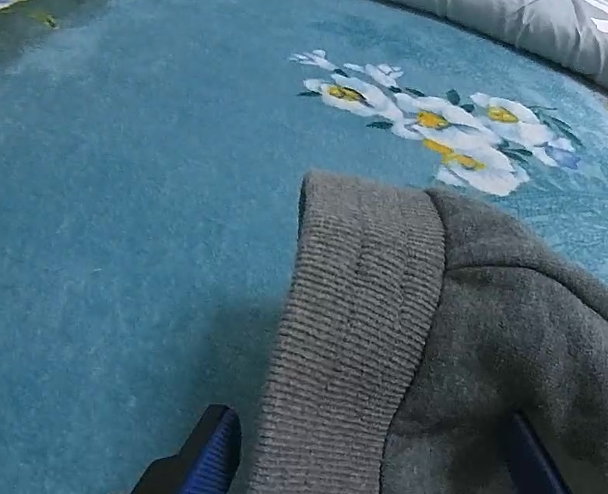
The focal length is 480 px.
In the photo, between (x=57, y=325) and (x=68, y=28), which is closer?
(x=57, y=325)

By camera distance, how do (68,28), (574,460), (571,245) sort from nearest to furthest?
1. (574,460)
2. (571,245)
3. (68,28)

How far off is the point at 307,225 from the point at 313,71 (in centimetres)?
25.4

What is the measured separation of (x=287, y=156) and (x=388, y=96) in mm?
115

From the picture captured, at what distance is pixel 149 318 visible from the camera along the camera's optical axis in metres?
0.189

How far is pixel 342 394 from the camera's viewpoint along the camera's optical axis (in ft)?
0.348

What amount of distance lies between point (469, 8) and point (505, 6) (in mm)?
41

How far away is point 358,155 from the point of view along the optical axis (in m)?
0.288

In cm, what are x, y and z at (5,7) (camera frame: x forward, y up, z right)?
(33.7, 22.2, -28.0)

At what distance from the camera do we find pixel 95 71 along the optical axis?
0.290 meters

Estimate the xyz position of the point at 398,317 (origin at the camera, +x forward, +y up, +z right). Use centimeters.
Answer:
(11.1, -1.7, 2.2)

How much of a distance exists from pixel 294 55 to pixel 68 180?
0.656ft

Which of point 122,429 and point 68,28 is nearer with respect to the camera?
point 122,429

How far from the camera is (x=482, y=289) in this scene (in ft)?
0.364

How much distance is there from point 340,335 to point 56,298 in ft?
0.450

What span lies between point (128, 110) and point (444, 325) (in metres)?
0.236

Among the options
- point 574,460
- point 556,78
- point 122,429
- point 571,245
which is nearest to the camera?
point 574,460

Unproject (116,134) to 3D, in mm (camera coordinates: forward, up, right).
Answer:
(255, 65, -108)

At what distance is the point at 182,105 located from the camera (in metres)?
0.283

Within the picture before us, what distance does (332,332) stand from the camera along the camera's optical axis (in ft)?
0.358

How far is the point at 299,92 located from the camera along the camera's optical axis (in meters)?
0.318

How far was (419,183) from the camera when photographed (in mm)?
284
